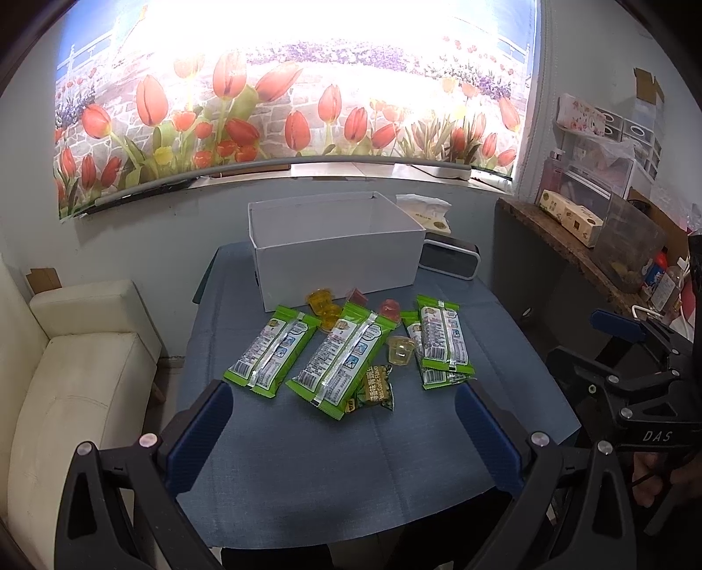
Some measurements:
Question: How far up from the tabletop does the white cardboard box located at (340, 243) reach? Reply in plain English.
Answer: It's 11.7 cm tall.

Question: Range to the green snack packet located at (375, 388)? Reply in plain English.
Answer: I'd estimate 31.4 cm.

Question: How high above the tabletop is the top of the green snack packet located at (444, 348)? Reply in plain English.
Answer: It reaches 3.3 cm.

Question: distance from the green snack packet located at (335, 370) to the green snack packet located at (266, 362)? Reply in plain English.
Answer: roughly 9.6 cm

